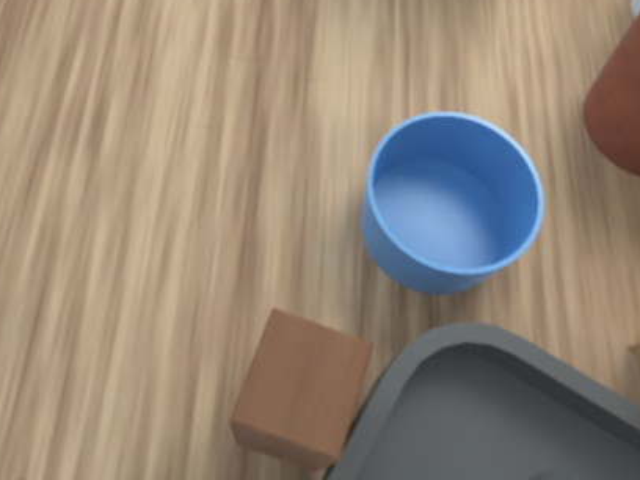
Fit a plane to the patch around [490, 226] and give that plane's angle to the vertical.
approx. 90 degrees
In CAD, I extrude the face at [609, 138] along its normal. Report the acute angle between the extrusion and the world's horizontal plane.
approx. 6 degrees
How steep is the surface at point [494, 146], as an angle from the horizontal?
approx. 87 degrees
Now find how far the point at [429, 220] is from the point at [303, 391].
approx. 0.114 metres
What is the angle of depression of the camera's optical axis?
approx. 68 degrees
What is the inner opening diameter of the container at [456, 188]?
approx. 0.060 metres
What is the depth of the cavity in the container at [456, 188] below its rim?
approx. 0.030 metres
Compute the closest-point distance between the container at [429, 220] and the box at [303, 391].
approx. 0.042 metres
